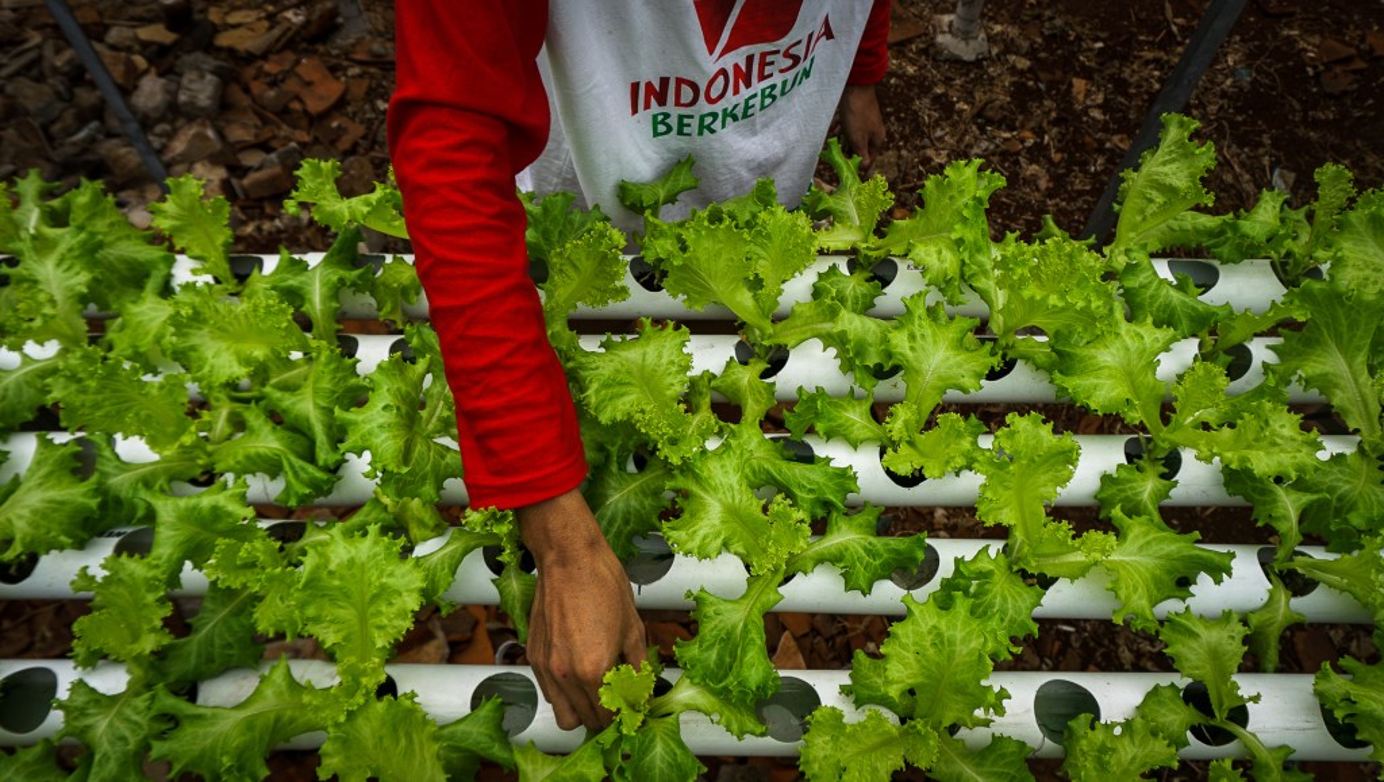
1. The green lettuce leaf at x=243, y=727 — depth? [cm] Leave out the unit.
80.1
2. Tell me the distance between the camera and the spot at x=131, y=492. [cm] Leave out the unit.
88.0
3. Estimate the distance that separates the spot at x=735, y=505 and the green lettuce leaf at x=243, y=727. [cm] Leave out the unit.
40.8
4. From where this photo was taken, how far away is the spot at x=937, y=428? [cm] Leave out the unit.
87.7
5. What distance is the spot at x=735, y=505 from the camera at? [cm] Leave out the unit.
83.1
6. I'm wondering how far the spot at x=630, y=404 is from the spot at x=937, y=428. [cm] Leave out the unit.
25.4
